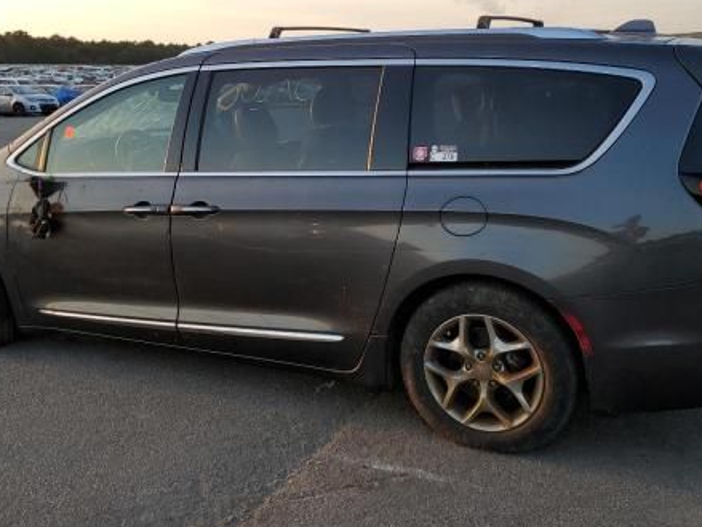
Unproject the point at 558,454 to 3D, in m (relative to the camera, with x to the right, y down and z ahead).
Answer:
(0.89, 0.81, 3.73)

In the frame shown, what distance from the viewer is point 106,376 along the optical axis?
187 inches

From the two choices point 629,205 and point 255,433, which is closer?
point 629,205

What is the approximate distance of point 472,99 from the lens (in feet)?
12.3

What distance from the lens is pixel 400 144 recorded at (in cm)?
383

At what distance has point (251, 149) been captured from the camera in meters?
4.22

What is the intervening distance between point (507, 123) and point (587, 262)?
686 mm

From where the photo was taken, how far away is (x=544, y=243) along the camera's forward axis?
11.5 feet

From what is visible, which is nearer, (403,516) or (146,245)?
(403,516)

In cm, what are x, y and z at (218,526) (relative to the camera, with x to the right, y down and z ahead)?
(-48, 95, 320)

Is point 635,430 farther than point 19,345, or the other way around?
point 19,345

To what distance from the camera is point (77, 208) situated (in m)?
4.64

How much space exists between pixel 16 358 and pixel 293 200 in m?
2.09

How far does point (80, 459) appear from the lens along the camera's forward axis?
3734mm

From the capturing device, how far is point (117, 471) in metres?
3.62

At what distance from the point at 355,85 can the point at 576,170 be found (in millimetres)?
1114

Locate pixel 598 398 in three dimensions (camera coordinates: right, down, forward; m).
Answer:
(1.01, 0.55, 3.57)

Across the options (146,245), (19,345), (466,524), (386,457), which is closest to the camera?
(466,524)

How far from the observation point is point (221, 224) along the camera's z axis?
4.18m

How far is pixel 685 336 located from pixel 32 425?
9.52 feet

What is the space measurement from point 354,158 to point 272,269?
2.12ft

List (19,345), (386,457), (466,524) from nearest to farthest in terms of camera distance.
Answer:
(466,524) < (386,457) < (19,345)

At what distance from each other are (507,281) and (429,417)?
728 millimetres
